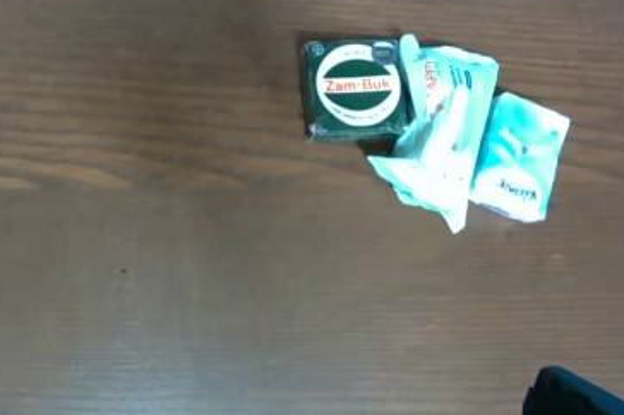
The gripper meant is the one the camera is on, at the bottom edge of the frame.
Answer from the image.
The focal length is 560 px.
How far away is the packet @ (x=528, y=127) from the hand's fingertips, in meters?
0.336 m
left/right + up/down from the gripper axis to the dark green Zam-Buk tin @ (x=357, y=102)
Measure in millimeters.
right: 68 mm and down: 27 mm
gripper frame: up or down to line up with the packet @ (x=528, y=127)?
down
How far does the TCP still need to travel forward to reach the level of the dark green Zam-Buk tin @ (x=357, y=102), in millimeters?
282 mm
